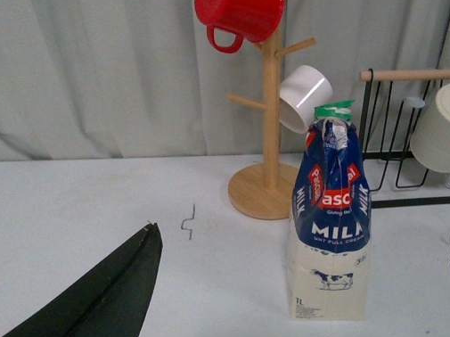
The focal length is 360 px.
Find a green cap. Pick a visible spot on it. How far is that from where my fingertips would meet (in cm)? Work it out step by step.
Where the fingertips would meet: pixel (298, 227), depth ≈ 10.2 cm
Green cap: pixel (339, 109), depth ≈ 28.5 cm
Forward = object depth - fingertip depth = 28.5 - 10.2 = 18.3 cm
Right of the fingertips ≈ 4.9 cm
Down from the fingertips ≈ -5.6 cm
Straight-line distance = sqrt(forward^2 + right^2 + down^2) = sqrt(18.3^2 + 4.9^2 + (-5.6)^2) = 19.8 cm
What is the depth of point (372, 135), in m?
0.572
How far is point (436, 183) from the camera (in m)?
0.543
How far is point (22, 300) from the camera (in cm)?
37.4
